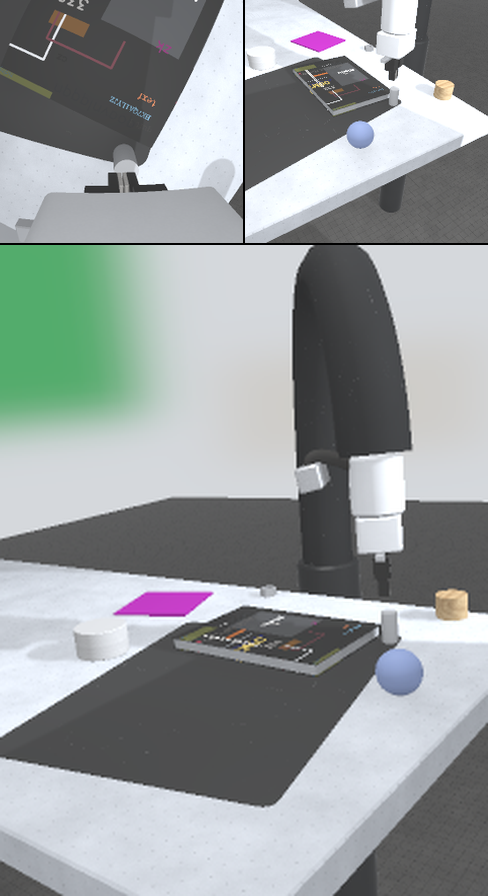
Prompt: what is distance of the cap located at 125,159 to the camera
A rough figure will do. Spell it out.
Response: Fourteen centimetres

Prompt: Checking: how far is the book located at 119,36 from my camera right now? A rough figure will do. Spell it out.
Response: Fourteen centimetres

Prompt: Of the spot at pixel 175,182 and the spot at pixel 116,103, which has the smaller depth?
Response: The spot at pixel 116,103

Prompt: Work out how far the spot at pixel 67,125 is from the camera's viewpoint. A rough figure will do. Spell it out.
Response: Seventeen centimetres

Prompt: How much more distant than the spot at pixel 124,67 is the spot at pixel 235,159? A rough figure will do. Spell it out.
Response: Three centimetres

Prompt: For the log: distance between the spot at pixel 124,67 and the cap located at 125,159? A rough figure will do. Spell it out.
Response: Six centimetres

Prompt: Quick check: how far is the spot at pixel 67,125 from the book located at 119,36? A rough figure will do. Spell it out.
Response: Eight centimetres

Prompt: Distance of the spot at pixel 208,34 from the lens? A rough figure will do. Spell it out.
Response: Fourteen centimetres

